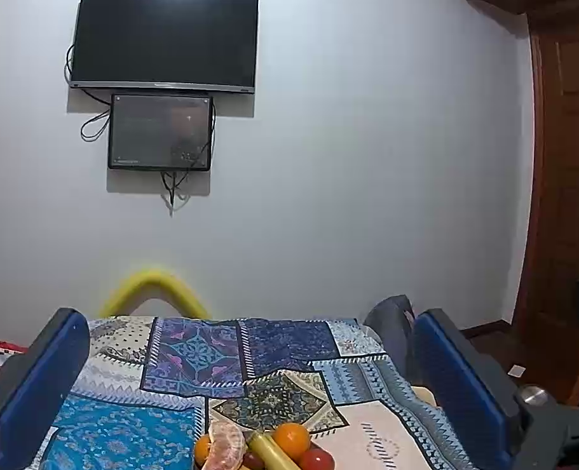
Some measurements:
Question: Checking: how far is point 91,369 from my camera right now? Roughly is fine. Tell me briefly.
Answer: The distance between the lens and point 91,369 is 0.6 metres.

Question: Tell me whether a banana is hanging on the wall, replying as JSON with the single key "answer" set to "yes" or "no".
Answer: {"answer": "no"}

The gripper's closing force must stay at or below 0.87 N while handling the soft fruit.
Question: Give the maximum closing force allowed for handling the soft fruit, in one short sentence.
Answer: The maximum closing force allowed is 0.87 N.

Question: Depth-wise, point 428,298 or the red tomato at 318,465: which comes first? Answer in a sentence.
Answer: Checking point 428,298 against the red tomato at 318,465, the one with less depth is the red tomato at 318,465.

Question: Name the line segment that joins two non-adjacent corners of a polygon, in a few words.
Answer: A diagonal

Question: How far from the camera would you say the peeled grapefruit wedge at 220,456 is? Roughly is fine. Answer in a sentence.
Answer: In camera coordinates, the peeled grapefruit wedge at 220,456 has a depth of 0.5 metres.

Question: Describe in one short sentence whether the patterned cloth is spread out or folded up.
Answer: The patterned cloth is spread out over the surface.

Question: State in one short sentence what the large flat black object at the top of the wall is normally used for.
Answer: It is normally used for watching programmes and videos.

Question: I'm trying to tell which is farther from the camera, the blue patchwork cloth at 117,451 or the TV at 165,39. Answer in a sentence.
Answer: Between the blue patchwork cloth at 117,451 and the TV at 165,39, the object deeper in the scene is the TV.

